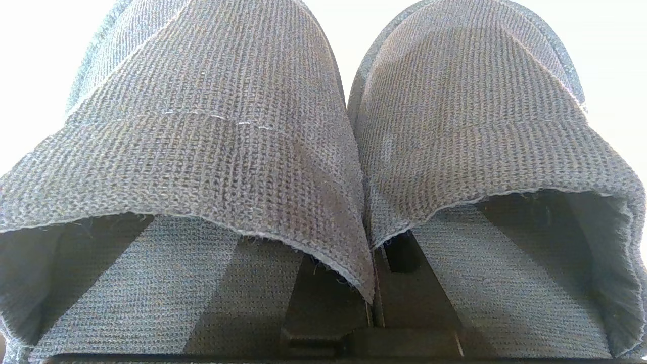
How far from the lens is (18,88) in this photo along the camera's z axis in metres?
0.449

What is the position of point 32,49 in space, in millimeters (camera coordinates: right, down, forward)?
(-394, -178, 435)

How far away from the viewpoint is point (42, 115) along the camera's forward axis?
1.505 ft

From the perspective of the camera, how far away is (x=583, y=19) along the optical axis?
436 mm

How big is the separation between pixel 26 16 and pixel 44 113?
12.4 cm

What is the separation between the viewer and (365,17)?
1.415 ft

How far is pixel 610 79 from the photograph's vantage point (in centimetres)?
45.9

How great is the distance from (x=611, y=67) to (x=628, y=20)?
60mm

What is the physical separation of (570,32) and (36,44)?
72.5 centimetres

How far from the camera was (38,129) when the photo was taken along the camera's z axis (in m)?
0.463

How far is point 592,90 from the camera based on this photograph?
462 millimetres

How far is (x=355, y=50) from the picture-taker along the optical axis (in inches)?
17.22

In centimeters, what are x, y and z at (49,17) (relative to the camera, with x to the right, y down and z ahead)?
(-36.2, -21.5, 42.5)

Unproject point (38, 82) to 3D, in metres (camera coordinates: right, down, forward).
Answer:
(-0.396, -0.137, 0.447)

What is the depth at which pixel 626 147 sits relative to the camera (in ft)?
1.596

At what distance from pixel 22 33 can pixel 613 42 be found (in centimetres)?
80.0
